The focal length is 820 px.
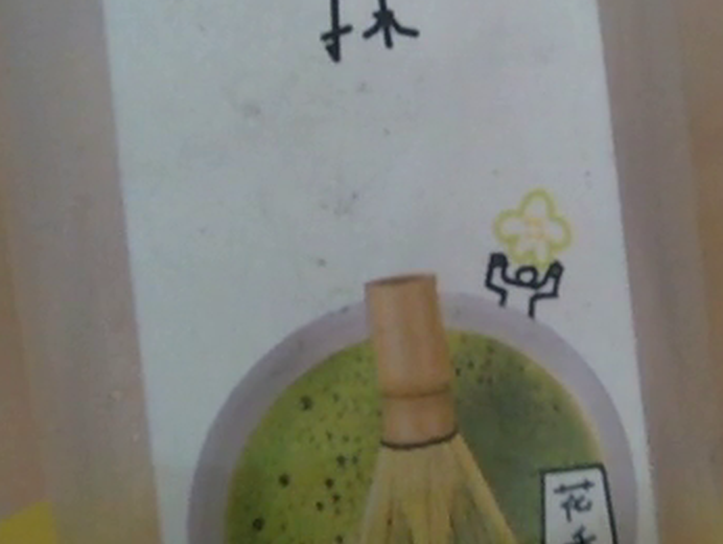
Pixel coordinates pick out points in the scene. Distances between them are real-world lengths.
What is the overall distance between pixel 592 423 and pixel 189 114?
0.038 meters

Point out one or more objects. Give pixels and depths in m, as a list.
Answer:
- matcha-label bottle (366,134): 0.061 m

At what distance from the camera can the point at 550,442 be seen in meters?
0.062

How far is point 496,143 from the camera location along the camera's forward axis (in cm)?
6.1

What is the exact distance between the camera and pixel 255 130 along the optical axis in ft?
0.199

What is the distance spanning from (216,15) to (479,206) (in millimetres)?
24

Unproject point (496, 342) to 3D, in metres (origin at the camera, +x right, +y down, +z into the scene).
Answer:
(0.010, 0.005, 0.061)

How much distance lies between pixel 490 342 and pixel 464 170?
0.042ft

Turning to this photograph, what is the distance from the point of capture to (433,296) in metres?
0.060

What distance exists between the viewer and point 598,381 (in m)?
0.062

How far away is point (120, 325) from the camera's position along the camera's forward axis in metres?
0.062

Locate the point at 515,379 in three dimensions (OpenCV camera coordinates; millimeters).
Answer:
(12, 8, 61)

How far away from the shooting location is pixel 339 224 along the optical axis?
61 millimetres

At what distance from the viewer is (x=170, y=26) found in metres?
0.060
